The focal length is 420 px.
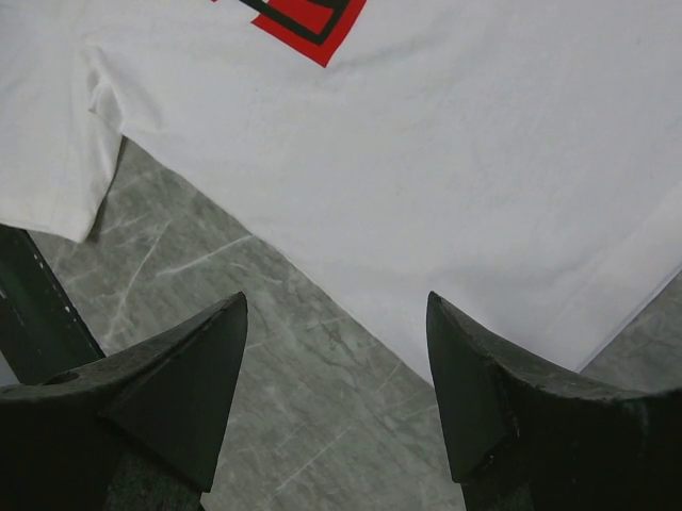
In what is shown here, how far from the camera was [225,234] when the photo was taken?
307mm

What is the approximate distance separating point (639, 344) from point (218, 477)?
314 mm

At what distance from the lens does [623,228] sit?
0.686ft

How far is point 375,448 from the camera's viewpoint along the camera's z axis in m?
0.278

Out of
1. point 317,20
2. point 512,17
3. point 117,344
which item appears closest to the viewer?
point 512,17

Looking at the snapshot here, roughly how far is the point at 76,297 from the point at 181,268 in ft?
0.444

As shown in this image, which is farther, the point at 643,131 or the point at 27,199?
the point at 27,199

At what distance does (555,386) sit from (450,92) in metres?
0.201

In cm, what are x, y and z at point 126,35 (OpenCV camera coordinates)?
(-17.5, -17.0, 32.4)

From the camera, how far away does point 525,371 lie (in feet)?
0.266

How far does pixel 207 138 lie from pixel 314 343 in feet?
0.543

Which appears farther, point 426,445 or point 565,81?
point 426,445

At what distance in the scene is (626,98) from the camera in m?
0.203

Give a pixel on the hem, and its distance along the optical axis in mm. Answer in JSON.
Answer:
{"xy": [602, 314], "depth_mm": 217}

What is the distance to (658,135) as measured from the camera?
20.0 cm

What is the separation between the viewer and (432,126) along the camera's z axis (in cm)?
24.1

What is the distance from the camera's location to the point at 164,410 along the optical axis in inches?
3.35

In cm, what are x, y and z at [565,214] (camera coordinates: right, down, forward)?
(11.3, -2.0, 21.9)
